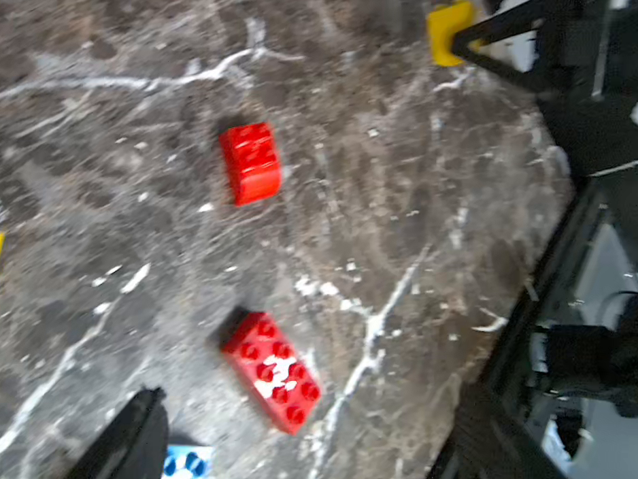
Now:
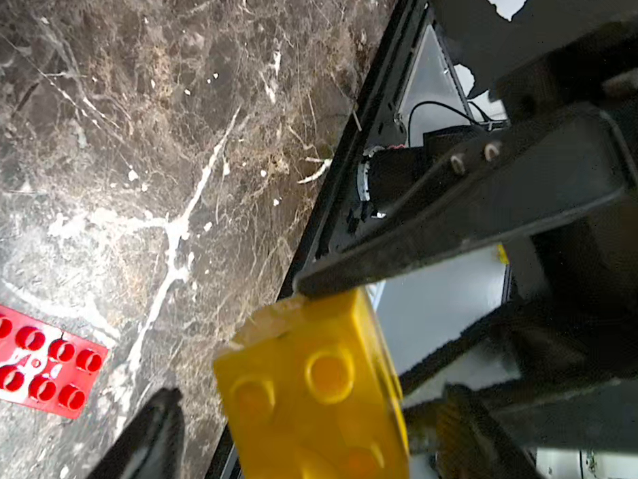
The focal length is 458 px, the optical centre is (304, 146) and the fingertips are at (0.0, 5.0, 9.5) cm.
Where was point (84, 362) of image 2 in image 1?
[306, 390]
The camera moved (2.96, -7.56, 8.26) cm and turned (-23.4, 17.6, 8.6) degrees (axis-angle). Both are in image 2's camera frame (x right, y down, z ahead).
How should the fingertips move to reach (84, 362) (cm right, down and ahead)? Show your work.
Same point in image 1: (306, 390)
Lens distortion: small
Corrected for the turn = (306, 390) rotated by (23.4, -17.6, -8.6) degrees = (189, 195)
Parallax in y = 195 - 362 = -167 px
Pixels from centre = 195 - 146 = 49 px
Depth = (focal length * move down - pixels from centre * move ahead) / parallax = (458 * (-7.56) - 49 * 8.26) / (-167) = (-3462.48 - 404.74) / (-167) = -3867.22 / (-167) = 23.2 cm
Right of the camera ≈ -11.1 cm
Down from the camera ≈ 10.2 cm
From the fingertips = (right, down, depth) - fingertips = (-11.1, 10.2, 23.2) - (0.0, 5.0, 9.5) = (-11.1, 5.2, 13.7) cm
Between the fingers? no
